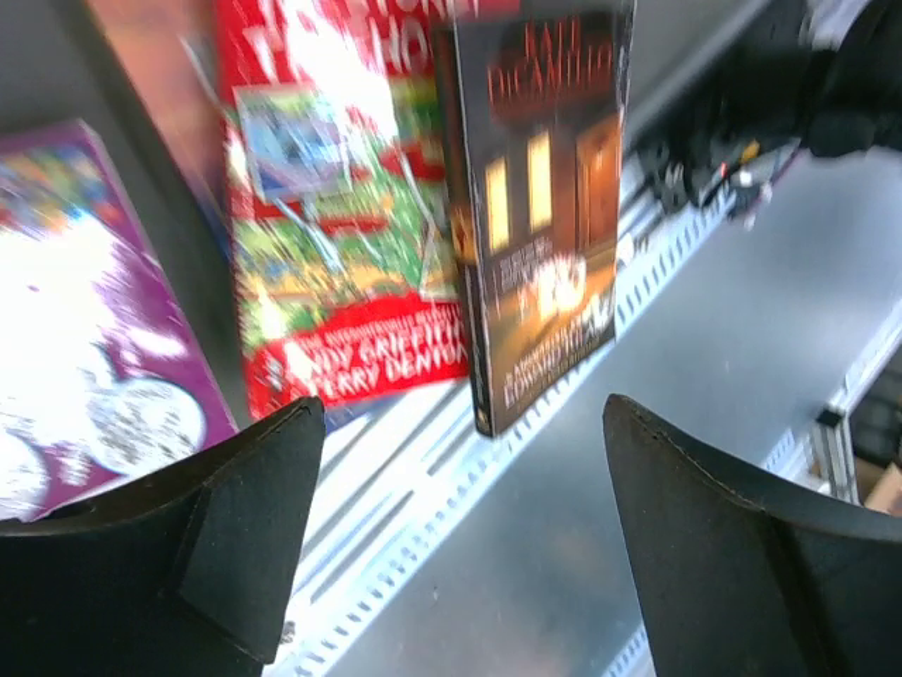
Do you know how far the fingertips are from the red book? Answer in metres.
around 0.116 m

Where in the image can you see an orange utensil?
not found

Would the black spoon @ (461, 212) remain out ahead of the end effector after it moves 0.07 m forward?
no black spoon in this image

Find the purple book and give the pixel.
(85, 325)

